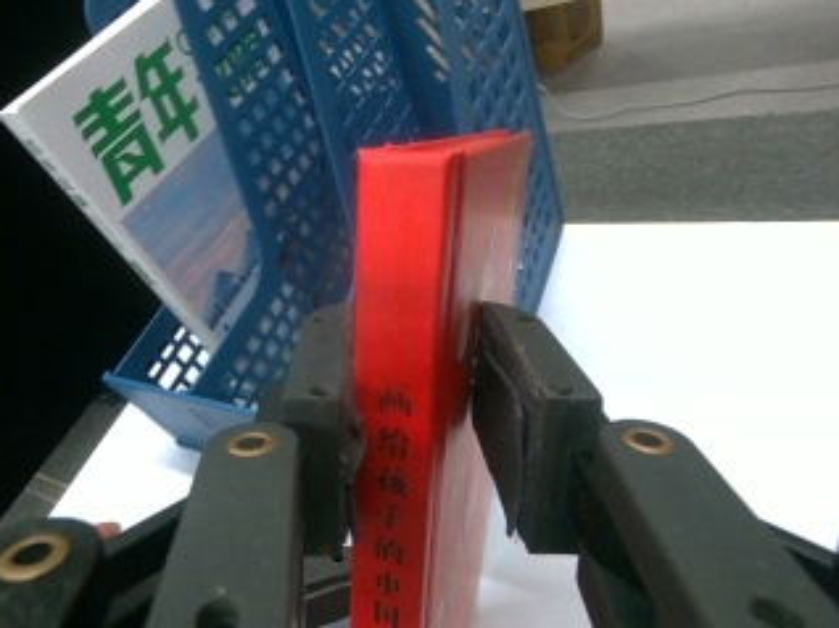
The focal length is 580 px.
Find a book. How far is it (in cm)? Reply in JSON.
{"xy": [112, 120], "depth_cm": 31.1}
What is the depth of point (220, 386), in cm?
38.6
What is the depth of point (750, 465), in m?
0.294
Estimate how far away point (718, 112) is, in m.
1.450
